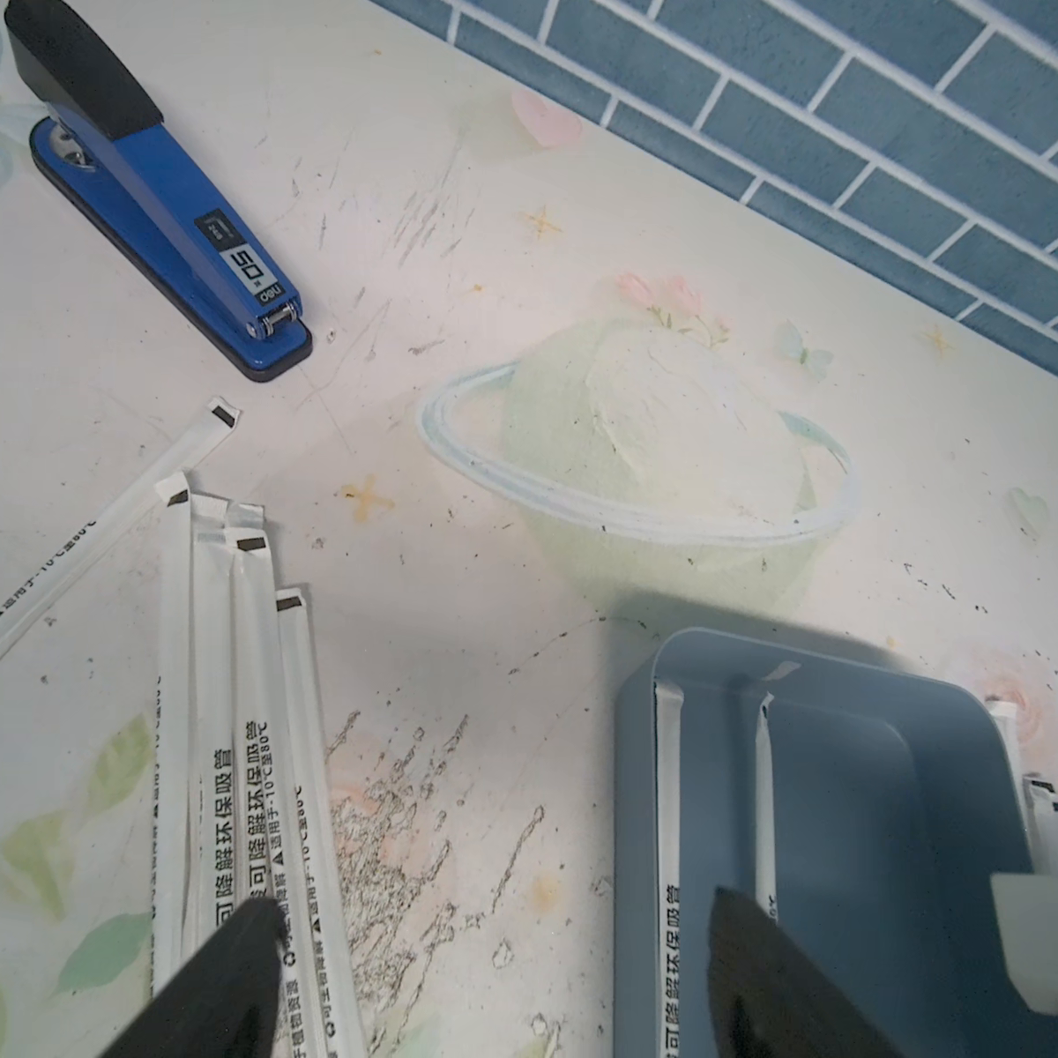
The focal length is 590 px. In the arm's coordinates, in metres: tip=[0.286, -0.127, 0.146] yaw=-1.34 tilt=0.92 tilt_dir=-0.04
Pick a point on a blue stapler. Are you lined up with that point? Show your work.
Blue stapler: pixel (108, 156)
Where the gripper would land if lowered straight down: (366, 864)
Error right in the image ≈ -0.129 m
Error up in the image ≈ 0.246 m
Image right, in the arm's axes = (cos(yaw), sin(yaw)) = (cos(-1.34), sin(-1.34)) = (0.229, -0.973)
Image up, in the arm's axes = (-sin(yaw), cos(yaw)) = (0.973, 0.229)
Move = error right × image right + error up × image up = -0.129 × (0.229, -0.973) + 0.246 × (0.973, 0.229) = (0.210, 0.182) m
New position = tip + move = (0.286, -0.127) + (0.210, 0.182) = (0.496, 0.055) m
Length of the move = √(0.210² + 0.182²) = 0.278 m
Lined up (within 0.02 m)? 0.278 ≥ 0.02, so no
